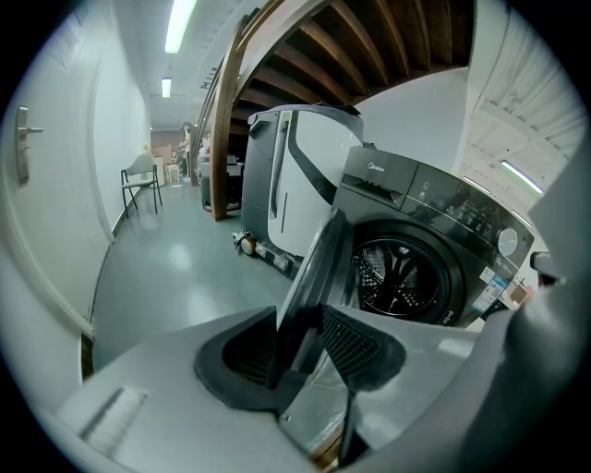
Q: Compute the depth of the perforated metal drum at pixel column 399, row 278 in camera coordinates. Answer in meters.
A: approx. 0.699 m
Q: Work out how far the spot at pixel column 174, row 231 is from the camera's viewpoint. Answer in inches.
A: approx. 45.4 in
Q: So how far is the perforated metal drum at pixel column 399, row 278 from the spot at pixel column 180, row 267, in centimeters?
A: approx. 146.8 cm
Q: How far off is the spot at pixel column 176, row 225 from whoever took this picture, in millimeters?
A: approx. 1238 mm
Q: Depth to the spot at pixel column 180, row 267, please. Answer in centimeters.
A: approx. 84.2 cm
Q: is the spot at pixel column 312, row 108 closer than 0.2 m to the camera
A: no
